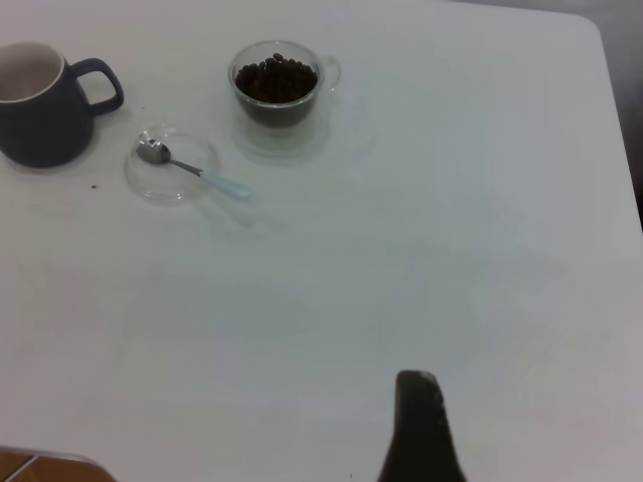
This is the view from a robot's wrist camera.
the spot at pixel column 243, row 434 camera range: 455 mm
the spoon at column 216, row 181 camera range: 576 mm
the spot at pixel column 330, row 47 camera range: 681 mm
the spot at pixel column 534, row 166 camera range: 599 mm
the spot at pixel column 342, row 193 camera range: 576 mm
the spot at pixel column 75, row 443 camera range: 448 mm
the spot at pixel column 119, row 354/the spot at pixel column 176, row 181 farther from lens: the spot at pixel column 176, row 181
